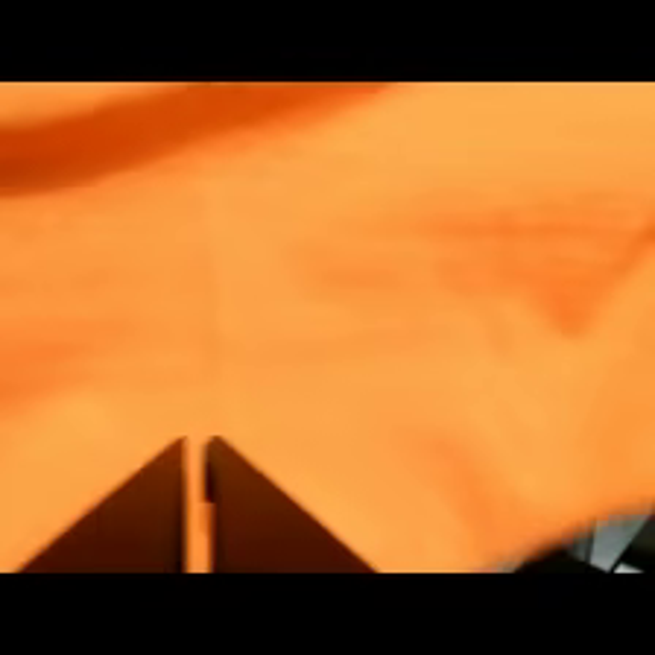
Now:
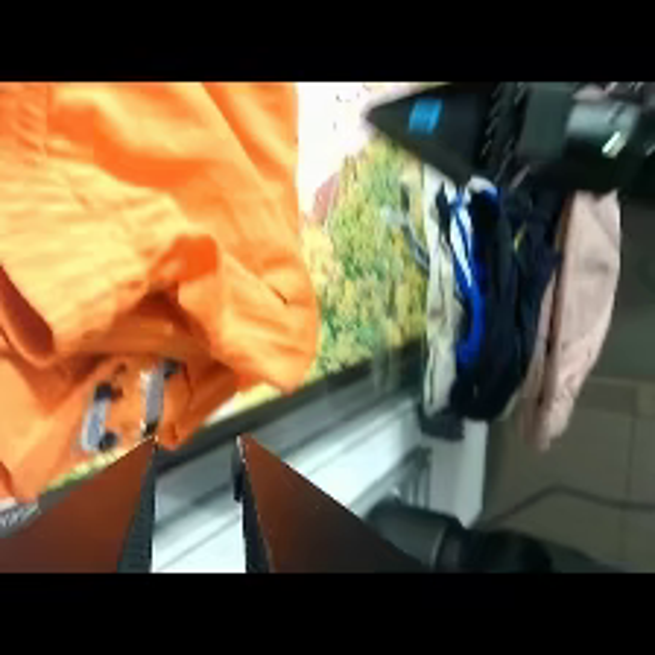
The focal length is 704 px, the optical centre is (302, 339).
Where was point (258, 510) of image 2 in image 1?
on the gripper
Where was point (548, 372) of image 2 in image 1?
out of view
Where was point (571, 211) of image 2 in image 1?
out of view
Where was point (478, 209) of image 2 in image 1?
out of view
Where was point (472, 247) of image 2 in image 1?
out of view
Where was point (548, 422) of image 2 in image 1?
out of view
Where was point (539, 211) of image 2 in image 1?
out of view
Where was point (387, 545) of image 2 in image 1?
on the gripper
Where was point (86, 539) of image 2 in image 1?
on the gripper
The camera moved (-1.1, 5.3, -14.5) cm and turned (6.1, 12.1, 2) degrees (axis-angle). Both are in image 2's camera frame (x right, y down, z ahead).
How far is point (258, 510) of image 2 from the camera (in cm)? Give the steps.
Match in image 1: it moves with the camera, so can't triangulate
Depth by eye ≈ 13.1 cm
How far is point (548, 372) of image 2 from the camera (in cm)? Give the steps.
Match in image 1: out of view, so can't triangulate
Depth by eye ≈ 77.9 cm
